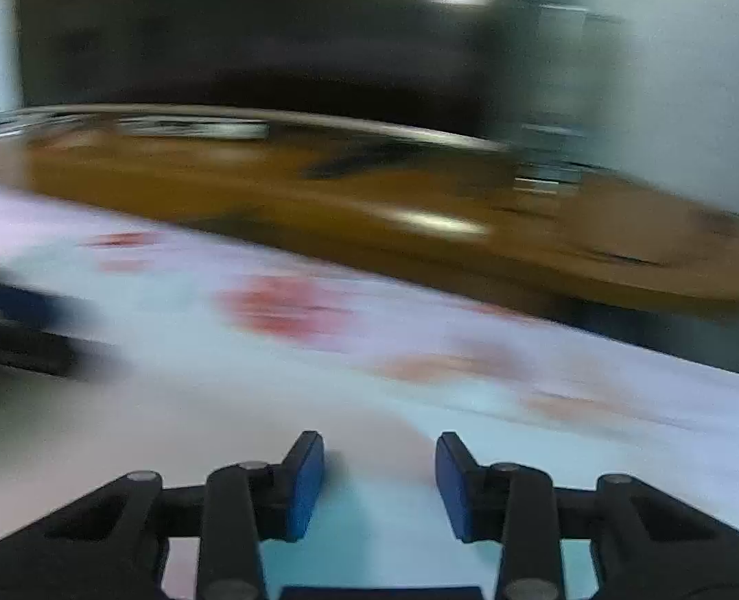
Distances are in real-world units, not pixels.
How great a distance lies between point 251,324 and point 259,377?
42 mm

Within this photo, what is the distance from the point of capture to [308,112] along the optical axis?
726mm

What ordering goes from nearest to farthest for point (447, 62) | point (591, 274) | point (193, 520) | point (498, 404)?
1. point (193, 520)
2. point (498, 404)
3. point (591, 274)
4. point (447, 62)

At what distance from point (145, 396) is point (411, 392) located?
106 millimetres

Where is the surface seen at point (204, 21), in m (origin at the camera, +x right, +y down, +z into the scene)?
(-0.266, -0.452, 0.718)

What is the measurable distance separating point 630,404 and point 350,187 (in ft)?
1.644

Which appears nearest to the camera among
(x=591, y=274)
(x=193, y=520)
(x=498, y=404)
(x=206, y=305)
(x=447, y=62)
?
(x=193, y=520)

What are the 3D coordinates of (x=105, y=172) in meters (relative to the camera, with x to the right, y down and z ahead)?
(-0.432, -0.214, 0.753)

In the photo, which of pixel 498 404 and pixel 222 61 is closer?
pixel 498 404

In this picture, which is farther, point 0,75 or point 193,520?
point 0,75

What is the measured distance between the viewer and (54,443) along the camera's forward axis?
0.152 meters

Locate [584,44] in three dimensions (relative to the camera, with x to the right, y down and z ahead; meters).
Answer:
(0.307, -0.375, 0.640)

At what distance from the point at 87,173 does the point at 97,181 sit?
0.103 ft

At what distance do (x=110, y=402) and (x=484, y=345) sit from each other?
16.5 cm

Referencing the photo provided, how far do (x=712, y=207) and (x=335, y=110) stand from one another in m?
0.645

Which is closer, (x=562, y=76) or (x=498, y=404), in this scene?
(x=498, y=404)

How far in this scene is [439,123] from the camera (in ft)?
2.156

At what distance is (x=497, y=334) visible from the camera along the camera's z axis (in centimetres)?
24.8

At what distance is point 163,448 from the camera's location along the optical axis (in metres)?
0.157

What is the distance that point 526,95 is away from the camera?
27.87 inches

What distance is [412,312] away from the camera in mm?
261

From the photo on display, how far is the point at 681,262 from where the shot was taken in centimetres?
55.2

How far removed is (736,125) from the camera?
0.666 m
